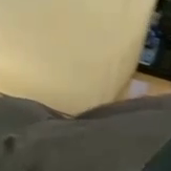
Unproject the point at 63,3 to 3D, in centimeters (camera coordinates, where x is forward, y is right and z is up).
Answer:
(44.7, -2.5, 10.3)

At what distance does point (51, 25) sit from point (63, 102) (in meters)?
0.109

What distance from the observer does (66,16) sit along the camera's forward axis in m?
0.452

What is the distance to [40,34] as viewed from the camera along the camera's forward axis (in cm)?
47.2

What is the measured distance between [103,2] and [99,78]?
102mm

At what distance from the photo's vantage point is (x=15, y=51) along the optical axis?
1.621 ft

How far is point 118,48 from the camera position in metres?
0.451

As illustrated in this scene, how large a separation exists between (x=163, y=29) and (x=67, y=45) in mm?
318

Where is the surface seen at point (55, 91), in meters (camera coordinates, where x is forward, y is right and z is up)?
(0.498, -0.040, -0.009)

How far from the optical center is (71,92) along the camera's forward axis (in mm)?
491

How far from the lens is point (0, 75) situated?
0.515 meters

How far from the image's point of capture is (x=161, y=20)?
707 mm

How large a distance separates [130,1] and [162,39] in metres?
0.342

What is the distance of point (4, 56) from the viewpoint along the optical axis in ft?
1.644

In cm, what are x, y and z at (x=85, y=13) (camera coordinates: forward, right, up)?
(44.3, 0.2, 9.2)

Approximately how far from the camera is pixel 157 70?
0.755m

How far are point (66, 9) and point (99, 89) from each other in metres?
0.114

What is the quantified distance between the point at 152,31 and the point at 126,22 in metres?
0.324
